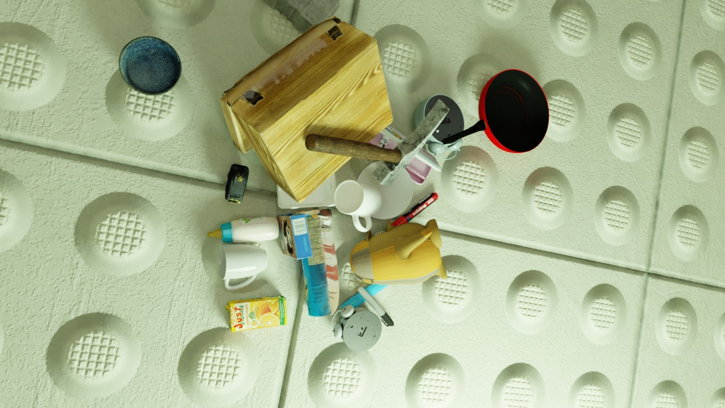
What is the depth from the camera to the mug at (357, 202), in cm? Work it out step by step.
Edges: (334, 191), (378, 211)
Real size across the line of sight: about 10.4 cm
Size in the image = sqrt((378 - 334)^2 + (211 - 191)^2) = 48 px
Focal length: about 520 px
Depth = focal length * real size / size in the image = 520 * 10.4 / 48 = 112.7 cm
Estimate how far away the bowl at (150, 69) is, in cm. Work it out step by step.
Edges: (119, 65), (181, 65)
Real size across the line of sight: about 12.4 cm
Size in the image = 181 - 119 = 62 px
Depth = focal length * real size / size in the image = 520 * 12.4 / 62 = 104.0 cm
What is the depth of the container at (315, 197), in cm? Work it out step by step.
Edges: (277, 194), (335, 190)
Real size across the line of sight: about 12.8 cm
Size in the image = sqrt((335 - 277)^2 + (194 - 190)^2) = 58 px
Depth = focal length * real size / size in the image = 520 * 12.8 / 58 = 114.8 cm
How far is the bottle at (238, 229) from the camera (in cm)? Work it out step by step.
Edges: (207, 234), (279, 227)
Real size across the line of sight: about 15.2 cm
Size in the image = sqrt((279 - 207)^2 + (234 - 227)^2) = 72 px
Depth = focal length * real size / size in the image = 520 * 15.2 / 72 = 109.8 cm
